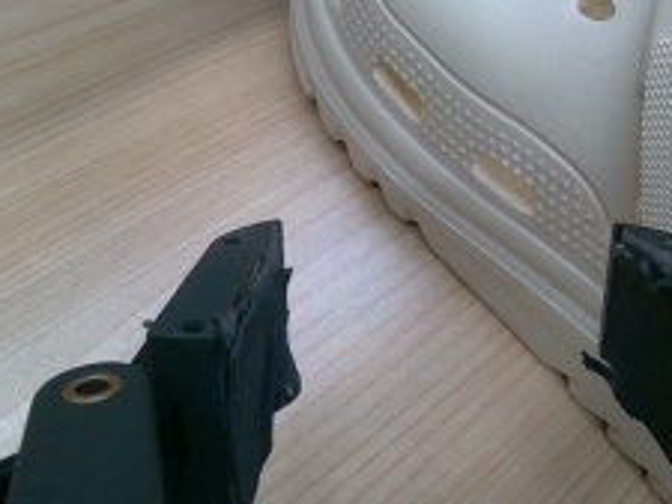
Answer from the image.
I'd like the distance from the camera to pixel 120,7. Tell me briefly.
Pixel 120,7 lies at roughly 20.7 cm from the camera.
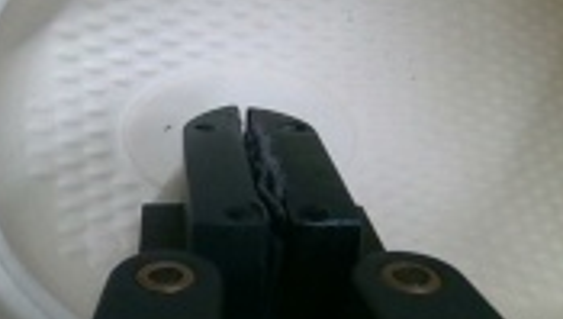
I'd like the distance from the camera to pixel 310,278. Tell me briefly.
Pixel 310,278 lies at roughly 8.4 cm from the camera.
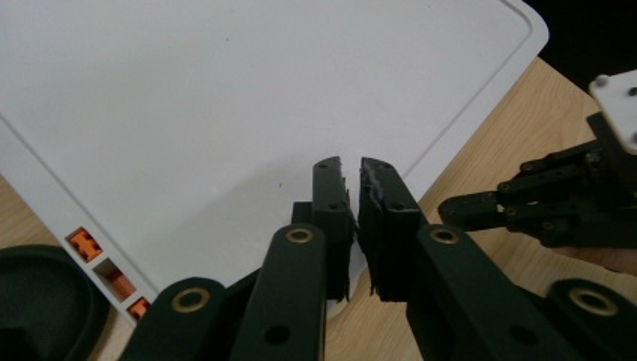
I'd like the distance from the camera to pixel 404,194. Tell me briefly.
Pixel 404,194 lies at roughly 8.1 cm from the camera.
